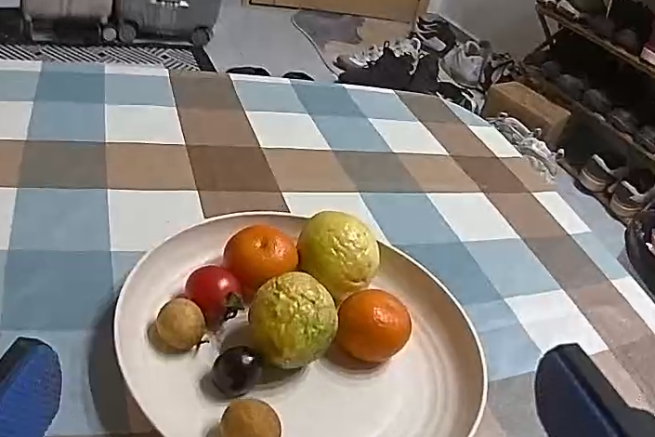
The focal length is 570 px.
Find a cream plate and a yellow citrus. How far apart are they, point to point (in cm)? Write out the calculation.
Cream plate: pixel (442, 433), depth ≈ 26.8 cm
Yellow citrus: pixel (337, 254), depth ≈ 32.3 cm
Gap in the image plane ≈ 10.3 cm
Depth gap = 32.3 - 26.8 = 5.5 cm
Straight-line distance = sqrt(gap in the image plane^2 + depth gap^2) = sqrt(10.3^2 + 5.5^2) = 11.7 cm
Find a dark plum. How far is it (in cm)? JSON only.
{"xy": [235, 370], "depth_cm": 26.4}
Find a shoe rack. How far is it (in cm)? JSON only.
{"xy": [647, 6], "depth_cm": 149.6}
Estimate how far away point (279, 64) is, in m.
1.890
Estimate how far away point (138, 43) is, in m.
1.757
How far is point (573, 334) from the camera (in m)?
0.371
